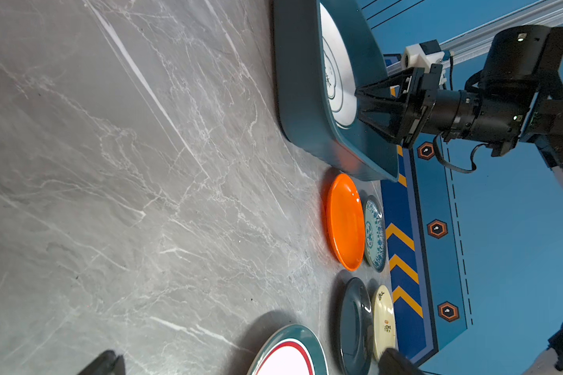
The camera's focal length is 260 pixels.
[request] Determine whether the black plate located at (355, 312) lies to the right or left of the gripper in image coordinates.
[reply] right
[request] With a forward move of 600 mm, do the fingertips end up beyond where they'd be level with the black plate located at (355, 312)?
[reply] yes
